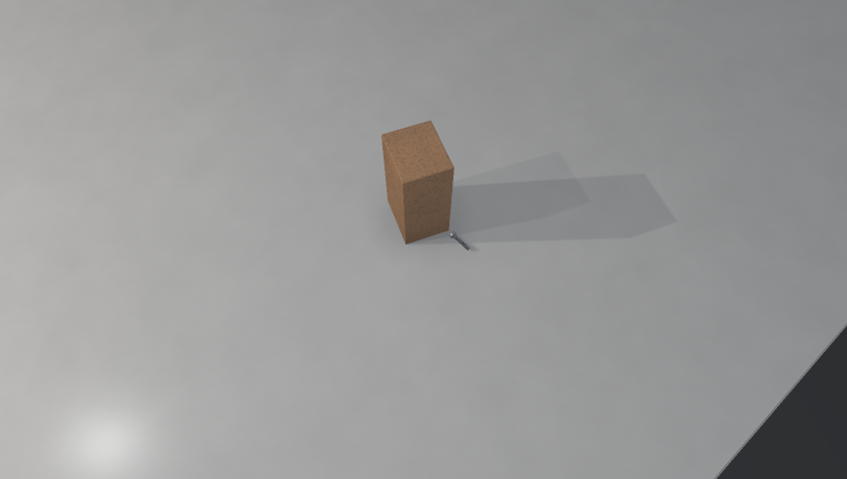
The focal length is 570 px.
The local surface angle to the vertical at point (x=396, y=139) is 90 degrees.
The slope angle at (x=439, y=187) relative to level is 90 degrees.
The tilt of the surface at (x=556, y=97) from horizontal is 0 degrees.
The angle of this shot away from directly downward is 29 degrees.
